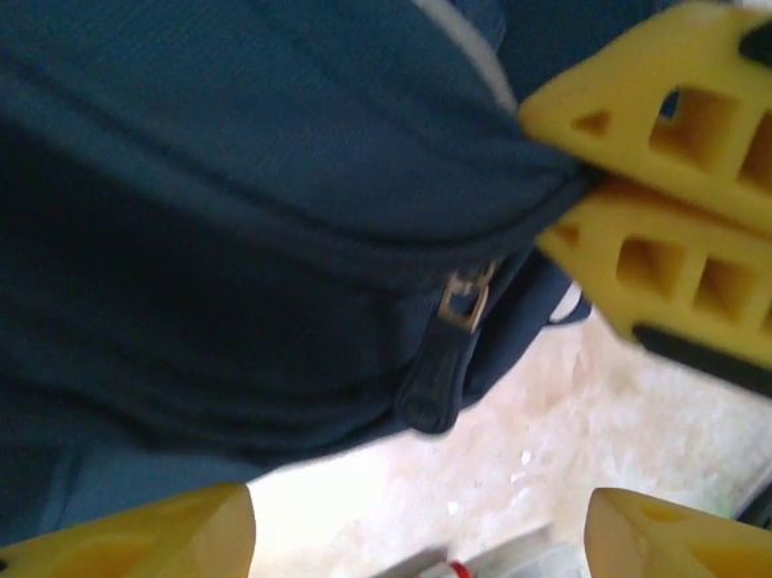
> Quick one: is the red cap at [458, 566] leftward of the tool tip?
nope
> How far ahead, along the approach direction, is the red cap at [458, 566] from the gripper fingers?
Looks like 3.0 in.
